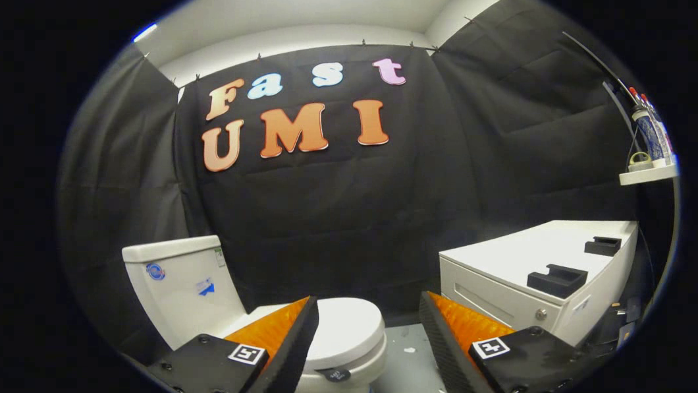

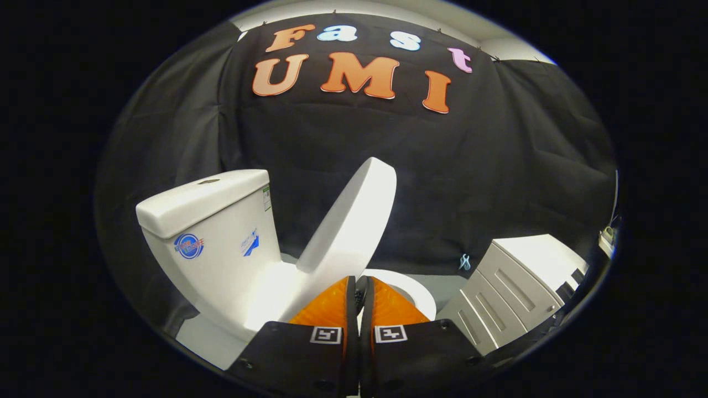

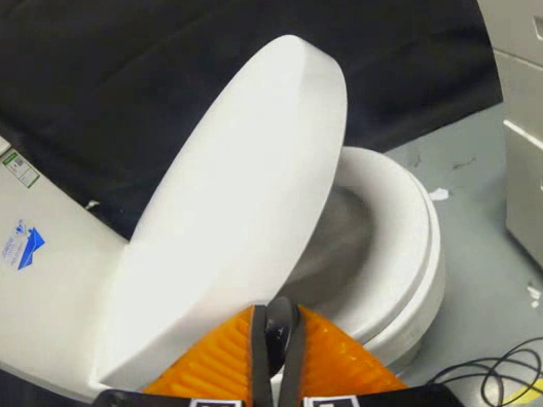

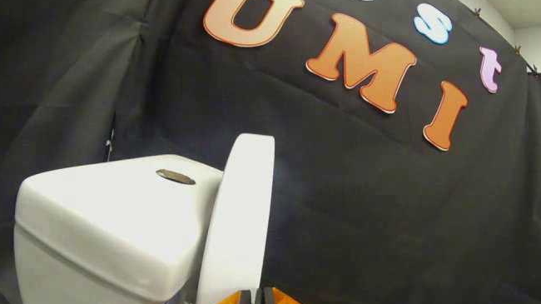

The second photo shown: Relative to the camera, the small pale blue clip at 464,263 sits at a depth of one thousand three hundred forty-six millimetres.
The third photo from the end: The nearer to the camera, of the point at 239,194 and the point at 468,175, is the point at 239,194.
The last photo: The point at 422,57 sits one thousand fifty millimetres from the camera.
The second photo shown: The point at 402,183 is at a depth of one thousand eighty-seven millimetres.
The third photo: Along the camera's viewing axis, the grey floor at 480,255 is six hundred fifty-one millimetres out.
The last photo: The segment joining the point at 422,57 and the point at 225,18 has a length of nine hundred twenty millimetres.
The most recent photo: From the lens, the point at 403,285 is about one thousand one hundred seven millimetres away.
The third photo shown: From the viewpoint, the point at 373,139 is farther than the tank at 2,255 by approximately eight hundred eighteen millimetres.
